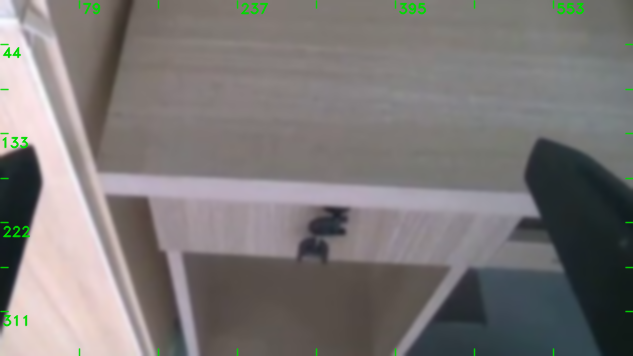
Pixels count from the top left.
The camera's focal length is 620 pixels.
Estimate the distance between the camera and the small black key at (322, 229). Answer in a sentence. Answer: The small black key at (322, 229) lies at roughly 497 millimeters from the camera.
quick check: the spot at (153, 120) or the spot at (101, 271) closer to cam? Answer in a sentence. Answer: Between the spot at (153, 120) and the spot at (101, 271), the one that comes first in depth is the spot at (153, 120).
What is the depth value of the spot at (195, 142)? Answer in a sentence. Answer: The distance from the camera to the spot at (195, 142) is 456 millimeters.
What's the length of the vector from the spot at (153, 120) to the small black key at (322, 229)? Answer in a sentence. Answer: The distance of the spot at (153, 120) from the small black key at (322, 229) is about 154 millimeters.
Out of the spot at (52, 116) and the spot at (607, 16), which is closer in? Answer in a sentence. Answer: Of the spot at (52, 116) and the spot at (607, 16), the camera is closer to the spot at (52, 116).
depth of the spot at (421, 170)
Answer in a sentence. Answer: The range from the camera to the spot at (421, 170) is 466 millimeters.
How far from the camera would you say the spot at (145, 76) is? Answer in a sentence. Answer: The scene depth at the spot at (145, 76) is 486 millimeters.
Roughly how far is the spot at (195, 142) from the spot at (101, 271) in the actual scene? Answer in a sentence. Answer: The real-world distance between the spot at (195, 142) and the spot at (101, 271) is approximately 257 millimeters.
